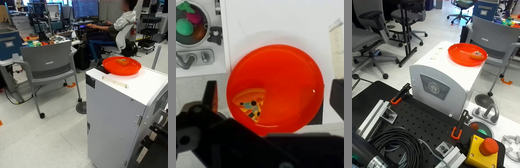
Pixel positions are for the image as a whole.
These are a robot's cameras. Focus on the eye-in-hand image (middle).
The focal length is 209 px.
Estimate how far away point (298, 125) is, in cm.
40.8
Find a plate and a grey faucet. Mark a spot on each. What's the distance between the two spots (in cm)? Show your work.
Plate: pixel (283, 76), depth ≈ 40.1 cm
Grey faucet: pixel (193, 58), depth ≈ 74.8 cm
Gap across the image ≈ 24.9 cm
Depth gap = 74.8 - 40.1 = 34.7 cm
Straight-line distance = √(gap across the image² + depth gap²) = √(24.9² + 34.7²) = 42.7 cm
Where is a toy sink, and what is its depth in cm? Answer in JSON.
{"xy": [183, 39], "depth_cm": 76.7}
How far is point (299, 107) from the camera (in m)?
0.416
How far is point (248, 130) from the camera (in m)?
0.090
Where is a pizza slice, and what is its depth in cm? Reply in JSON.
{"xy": [251, 103], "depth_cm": 40.1}
